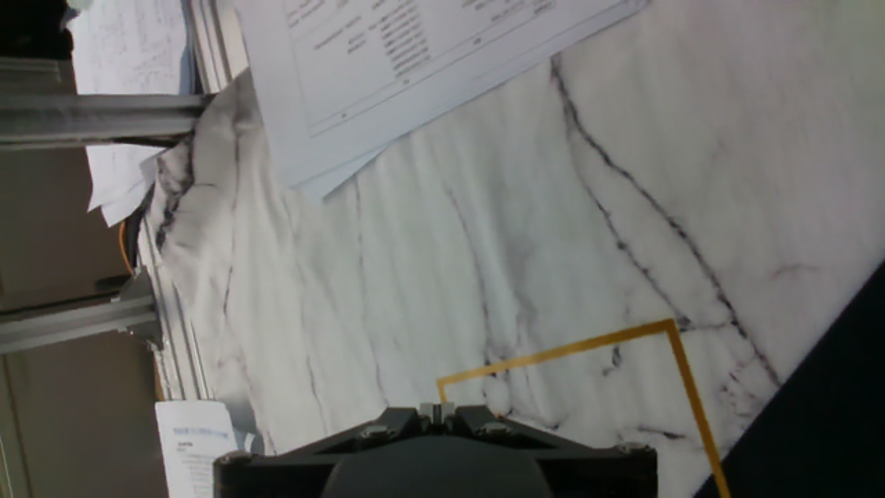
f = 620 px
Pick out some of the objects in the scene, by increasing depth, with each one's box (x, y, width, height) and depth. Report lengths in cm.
1. white printed paper: [236, 0, 410, 185], 42.9 cm
2. metal frame bar: [0, 95, 213, 54], 44.3 cm
3. metal frame bar: [0, 296, 156, 58], 61.6 cm
4. white printed paper: [155, 401, 81, 97], 67.6 cm
5. metal frame bar: [138, 217, 76, 183], 68.2 cm

